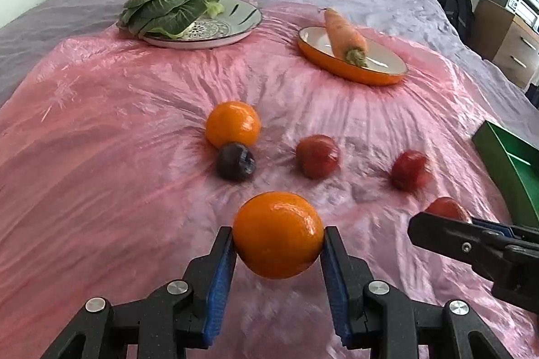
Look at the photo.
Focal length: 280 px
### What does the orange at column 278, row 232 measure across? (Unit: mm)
Close to 35 mm.

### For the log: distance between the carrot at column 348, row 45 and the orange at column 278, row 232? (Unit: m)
Straight line: 0.304 m.

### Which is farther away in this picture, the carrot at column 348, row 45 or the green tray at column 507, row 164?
I think the carrot.

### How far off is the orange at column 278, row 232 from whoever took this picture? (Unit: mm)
Roughly 99 mm.

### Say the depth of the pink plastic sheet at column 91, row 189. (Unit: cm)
It's about 14.3 cm away.

